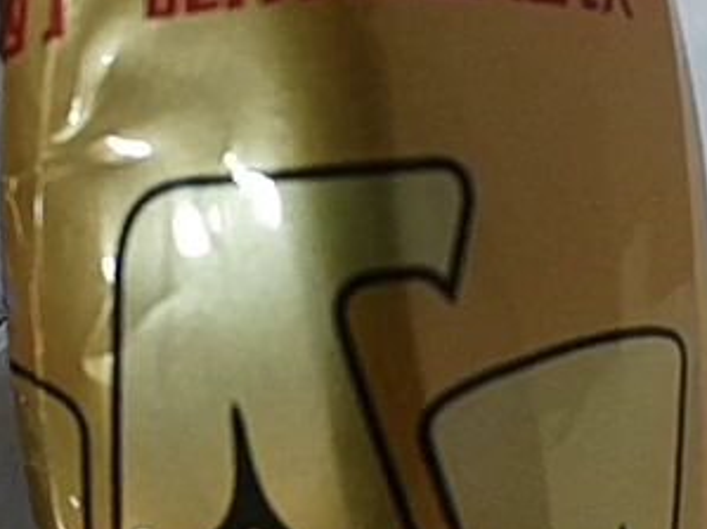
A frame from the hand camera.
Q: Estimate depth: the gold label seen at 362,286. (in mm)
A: 54
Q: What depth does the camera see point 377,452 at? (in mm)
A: 54
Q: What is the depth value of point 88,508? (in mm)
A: 59
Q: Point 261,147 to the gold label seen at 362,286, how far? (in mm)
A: 12
